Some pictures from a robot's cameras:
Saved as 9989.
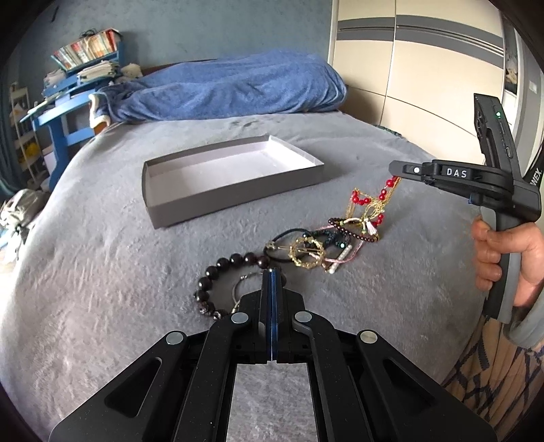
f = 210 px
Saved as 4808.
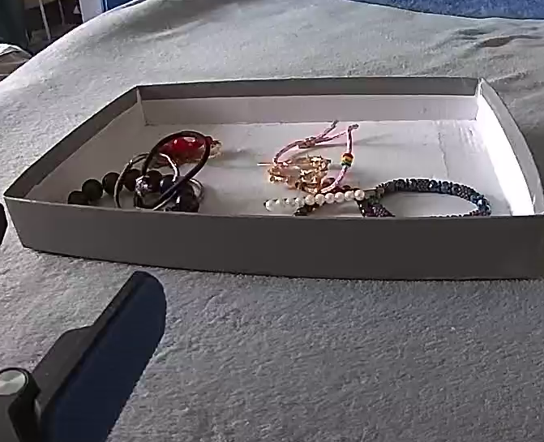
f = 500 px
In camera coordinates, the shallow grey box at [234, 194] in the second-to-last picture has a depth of 11.2 inches.
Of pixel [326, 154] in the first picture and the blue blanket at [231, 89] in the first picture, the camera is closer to pixel [326, 154] in the first picture.
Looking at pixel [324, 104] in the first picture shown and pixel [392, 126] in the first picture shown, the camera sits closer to pixel [324, 104] in the first picture shown.
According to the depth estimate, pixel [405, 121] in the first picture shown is 45.3 inches from the camera.
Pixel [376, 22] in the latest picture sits 28.2 inches from the camera.
